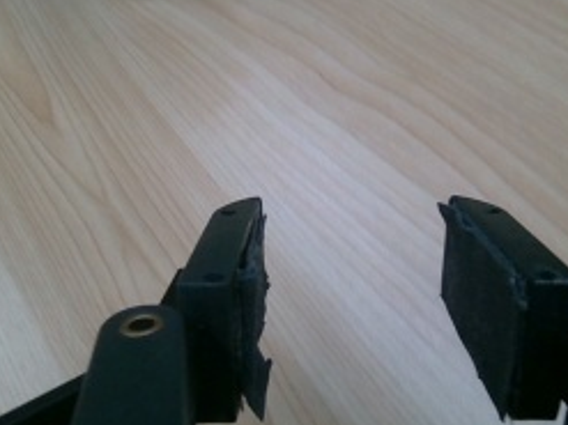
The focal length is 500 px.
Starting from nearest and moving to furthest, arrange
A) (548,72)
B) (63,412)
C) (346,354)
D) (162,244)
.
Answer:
(63,412), (346,354), (162,244), (548,72)

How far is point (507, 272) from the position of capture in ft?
0.238

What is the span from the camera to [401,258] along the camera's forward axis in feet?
0.564

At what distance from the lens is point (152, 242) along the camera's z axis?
178 mm

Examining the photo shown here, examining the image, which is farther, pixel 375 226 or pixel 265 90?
pixel 265 90

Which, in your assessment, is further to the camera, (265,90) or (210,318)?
(265,90)

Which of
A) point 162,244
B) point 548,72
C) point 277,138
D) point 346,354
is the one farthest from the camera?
point 548,72

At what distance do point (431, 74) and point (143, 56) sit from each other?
13.3 cm

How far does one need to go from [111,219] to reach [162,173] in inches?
1.02

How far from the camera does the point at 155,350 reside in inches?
2.53

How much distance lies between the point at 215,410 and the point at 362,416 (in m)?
0.081

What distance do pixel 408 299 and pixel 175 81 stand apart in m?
0.139

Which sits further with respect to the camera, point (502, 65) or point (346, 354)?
point (502, 65)

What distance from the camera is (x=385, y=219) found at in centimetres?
18.1

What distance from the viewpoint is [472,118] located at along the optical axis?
0.209 metres

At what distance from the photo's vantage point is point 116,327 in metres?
0.069

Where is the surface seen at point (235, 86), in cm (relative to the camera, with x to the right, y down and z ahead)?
(-2.1, -5.6, 22.2)

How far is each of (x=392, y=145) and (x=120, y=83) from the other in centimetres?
12.2

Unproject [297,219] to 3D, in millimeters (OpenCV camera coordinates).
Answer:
(5, 2, 182)

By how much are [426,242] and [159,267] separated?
0.305 feet

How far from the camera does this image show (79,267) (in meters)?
0.173

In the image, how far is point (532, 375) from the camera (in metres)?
0.072

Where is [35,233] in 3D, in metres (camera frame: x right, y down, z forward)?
(-0.087, 0.007, 0.181)
